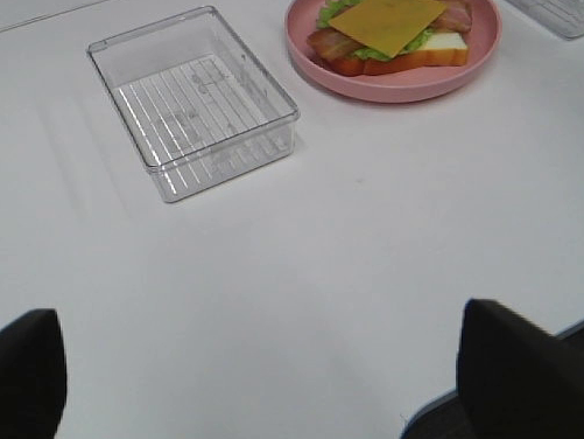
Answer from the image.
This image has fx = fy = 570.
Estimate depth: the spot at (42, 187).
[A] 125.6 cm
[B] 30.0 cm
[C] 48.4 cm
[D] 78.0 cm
C
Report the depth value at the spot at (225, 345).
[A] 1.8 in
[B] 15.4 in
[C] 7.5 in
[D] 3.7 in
B
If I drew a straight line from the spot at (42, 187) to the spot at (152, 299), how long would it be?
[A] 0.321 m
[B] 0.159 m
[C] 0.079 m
B
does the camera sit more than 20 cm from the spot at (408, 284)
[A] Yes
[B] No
A
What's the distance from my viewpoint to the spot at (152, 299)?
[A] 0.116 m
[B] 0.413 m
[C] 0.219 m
B
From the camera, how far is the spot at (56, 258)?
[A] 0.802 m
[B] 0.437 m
B
